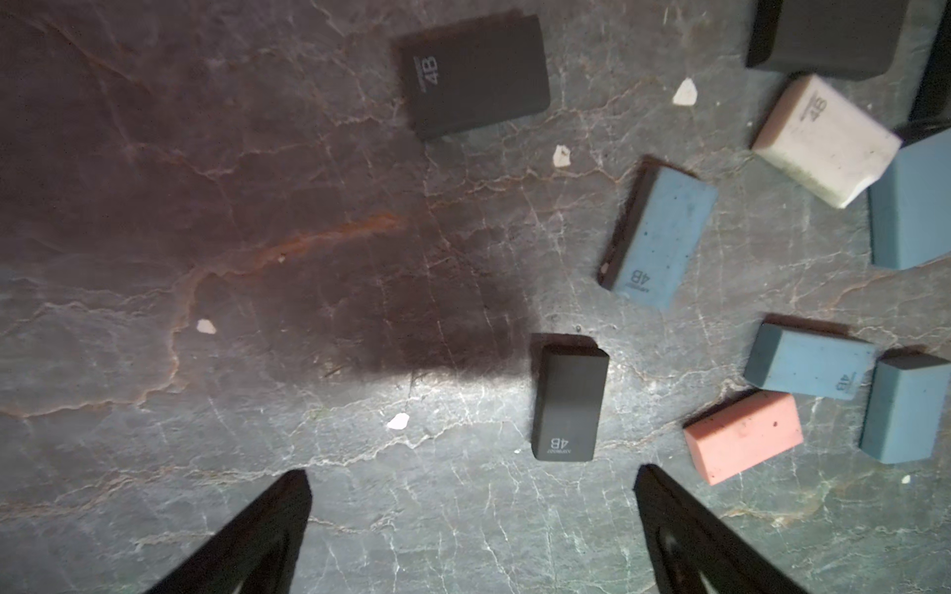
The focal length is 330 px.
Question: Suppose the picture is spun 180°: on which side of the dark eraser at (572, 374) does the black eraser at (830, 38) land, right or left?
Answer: left

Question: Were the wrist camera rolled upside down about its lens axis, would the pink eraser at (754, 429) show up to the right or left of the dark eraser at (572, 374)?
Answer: left

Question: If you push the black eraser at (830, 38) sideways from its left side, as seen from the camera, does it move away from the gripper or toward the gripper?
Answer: away from the gripper

